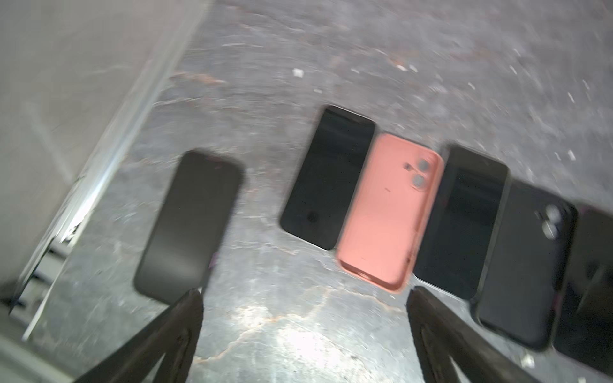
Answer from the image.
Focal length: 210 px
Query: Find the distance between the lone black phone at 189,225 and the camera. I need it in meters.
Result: Close to 0.231 meters.
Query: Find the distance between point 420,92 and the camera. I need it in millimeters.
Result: Somewhere near 263 millimeters.
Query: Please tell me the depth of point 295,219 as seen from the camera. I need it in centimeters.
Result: 23.4 centimeters.
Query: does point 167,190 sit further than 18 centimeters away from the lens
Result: Yes
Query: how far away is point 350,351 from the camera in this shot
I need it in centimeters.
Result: About 21.6 centimeters.
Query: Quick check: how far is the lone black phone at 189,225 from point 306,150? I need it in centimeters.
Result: 14.9 centimeters
